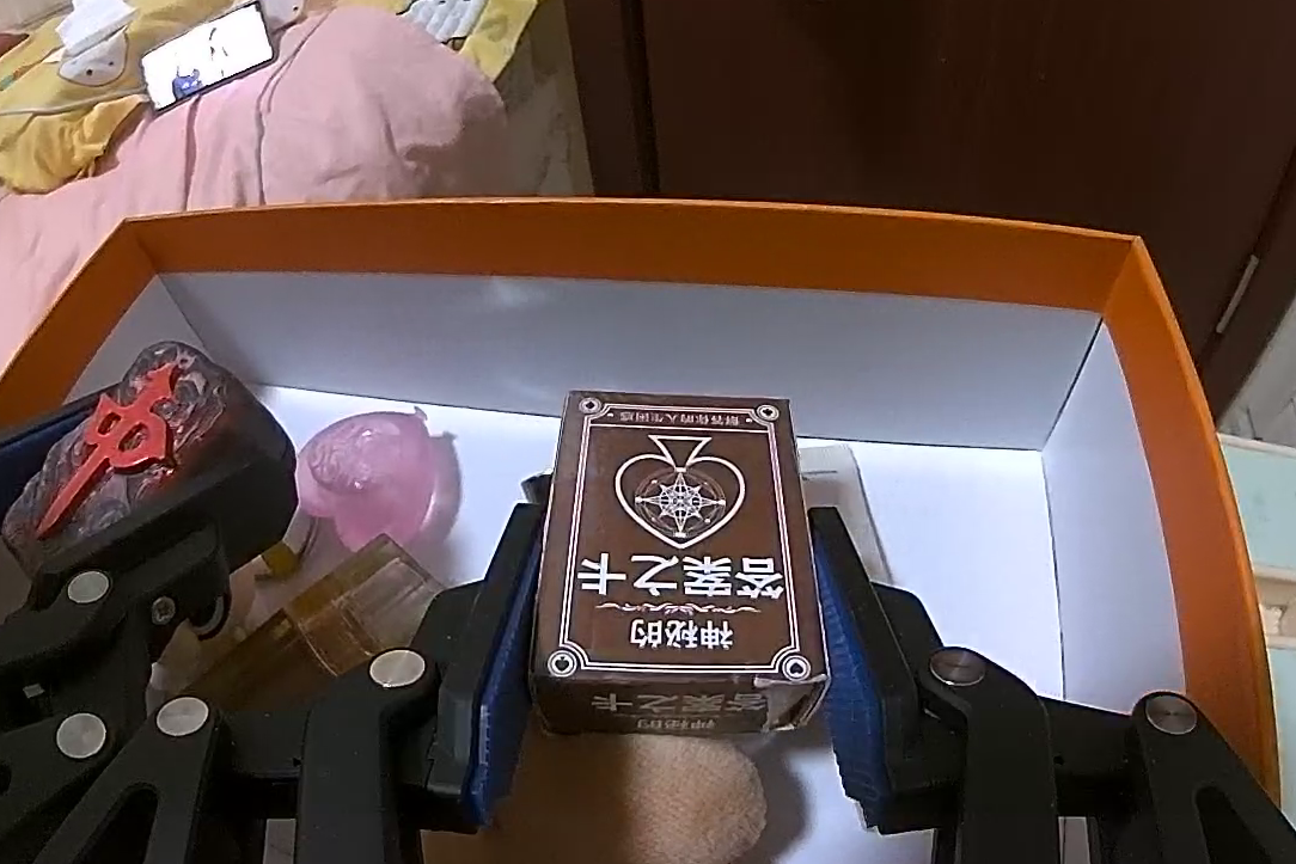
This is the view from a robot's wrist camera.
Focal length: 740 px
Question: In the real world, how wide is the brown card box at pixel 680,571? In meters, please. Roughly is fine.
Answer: Approx. 0.04 meters

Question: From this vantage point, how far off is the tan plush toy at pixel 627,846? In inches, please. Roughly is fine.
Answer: Approx. 3 inches

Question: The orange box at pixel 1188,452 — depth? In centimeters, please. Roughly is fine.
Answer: Approx. 9 centimeters

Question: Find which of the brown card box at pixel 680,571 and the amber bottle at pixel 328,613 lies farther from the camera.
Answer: The amber bottle

